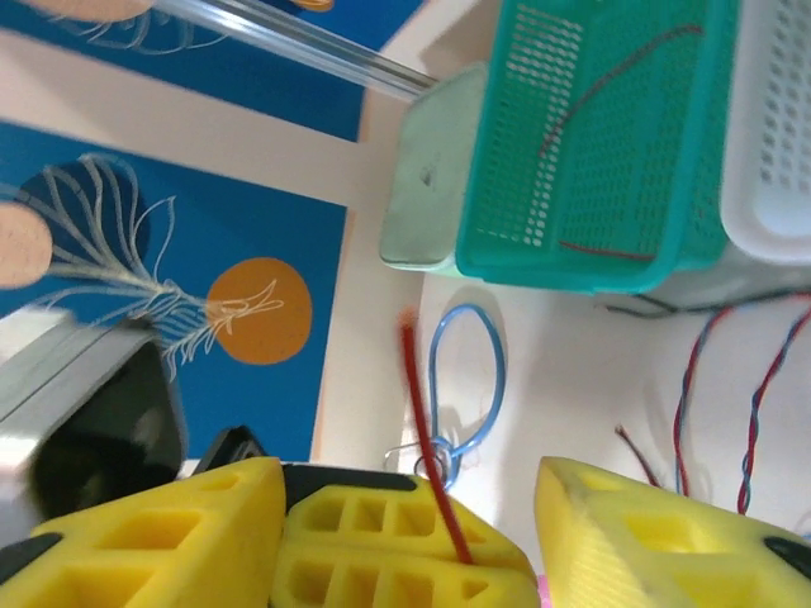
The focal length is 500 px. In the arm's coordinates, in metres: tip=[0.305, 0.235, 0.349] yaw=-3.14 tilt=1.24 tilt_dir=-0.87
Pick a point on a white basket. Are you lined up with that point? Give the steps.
White basket: at (767, 164)
Where the gripper would land if it went straight down: right of the image
Offset right in the image ≈ -0.026 m
Offset up in the image ≈ 0.174 m
Image right, in the arm's axes = (cos(yaw), sin(yaw)) = (cos(-3.14), sin(-3.14)) = (-1.000, -0.002)
Image up, in the arm's axes = (-sin(yaw), cos(yaw)) = (0.002, -1.000)
Move = offset right * image right + offset up * image up = -0.026 * (-1.000, -0.002) + 0.174 * (0.002, -1.000) = (0.026, -0.174) m
New position = tip + move = (0.305, 0.235) + (0.026, -0.174) = (0.331, 0.061) m
Distance to move = sqrt(0.026^2 + (-0.174)^2) = 0.176 m
Lined up (within 0.02 m)? 0.176 >= 0.02, so no
